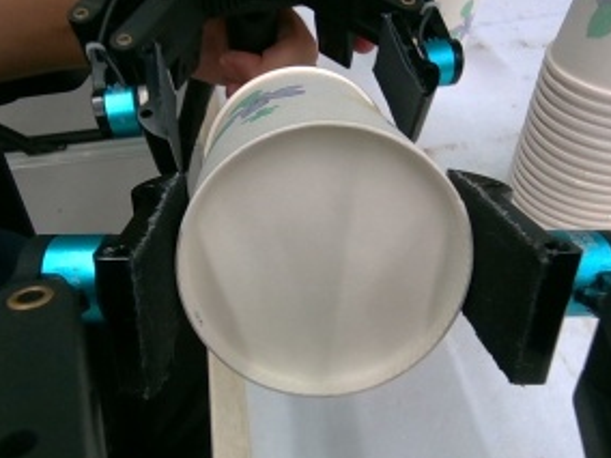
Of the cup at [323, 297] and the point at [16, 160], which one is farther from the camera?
The point at [16, 160] is more distant.
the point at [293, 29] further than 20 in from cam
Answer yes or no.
no
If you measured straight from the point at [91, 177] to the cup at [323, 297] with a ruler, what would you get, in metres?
About 1.390 m apart.
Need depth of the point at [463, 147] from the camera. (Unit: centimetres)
That's 32.7 cm.
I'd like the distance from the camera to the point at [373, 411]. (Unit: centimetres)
About 20.0 cm.
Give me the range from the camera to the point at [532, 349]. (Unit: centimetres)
Around 7.7 cm.
